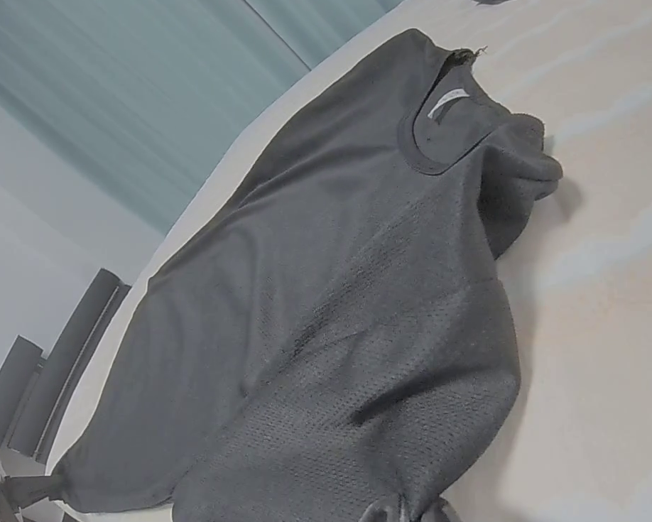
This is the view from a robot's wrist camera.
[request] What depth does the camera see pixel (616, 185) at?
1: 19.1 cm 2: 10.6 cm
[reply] 2
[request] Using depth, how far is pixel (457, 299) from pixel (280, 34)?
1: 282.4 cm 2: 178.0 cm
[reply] 2
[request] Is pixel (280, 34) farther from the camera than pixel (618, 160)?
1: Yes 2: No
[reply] 1
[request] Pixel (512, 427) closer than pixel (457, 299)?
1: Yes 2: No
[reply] 1
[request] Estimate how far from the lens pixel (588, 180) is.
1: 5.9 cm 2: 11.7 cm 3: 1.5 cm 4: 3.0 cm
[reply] 2
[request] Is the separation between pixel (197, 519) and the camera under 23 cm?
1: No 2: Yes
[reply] 2
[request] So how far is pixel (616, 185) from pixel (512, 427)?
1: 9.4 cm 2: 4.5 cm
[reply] 1
